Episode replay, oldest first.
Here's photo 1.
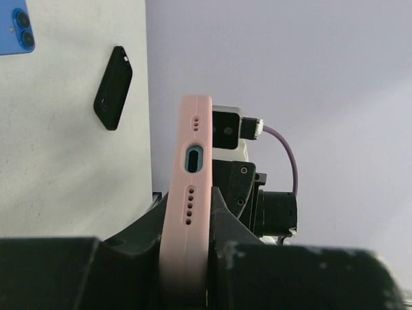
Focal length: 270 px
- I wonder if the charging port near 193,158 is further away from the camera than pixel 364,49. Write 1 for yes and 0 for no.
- 0
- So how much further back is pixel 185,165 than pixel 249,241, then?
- 0.021 m
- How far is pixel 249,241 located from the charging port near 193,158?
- 0.038 m
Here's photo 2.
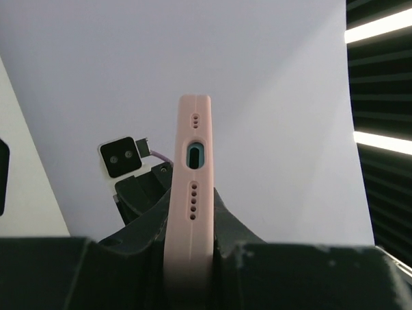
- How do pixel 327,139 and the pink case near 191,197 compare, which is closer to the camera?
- the pink case near 191,197
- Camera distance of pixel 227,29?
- 0.731 m
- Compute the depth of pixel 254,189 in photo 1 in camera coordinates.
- 0.265 m
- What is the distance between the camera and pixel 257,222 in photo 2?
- 0.871 m
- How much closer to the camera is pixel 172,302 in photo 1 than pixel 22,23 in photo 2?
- 0.558 m
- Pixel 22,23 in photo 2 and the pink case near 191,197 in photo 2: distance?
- 0.768 m
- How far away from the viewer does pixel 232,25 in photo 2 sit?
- 0.732 m
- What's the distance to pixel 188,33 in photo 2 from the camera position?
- 0.711 m
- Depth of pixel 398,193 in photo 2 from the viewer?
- 2.192 m
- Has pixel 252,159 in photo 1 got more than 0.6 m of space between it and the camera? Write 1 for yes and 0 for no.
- 1
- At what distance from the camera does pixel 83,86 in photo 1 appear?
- 0.403 m
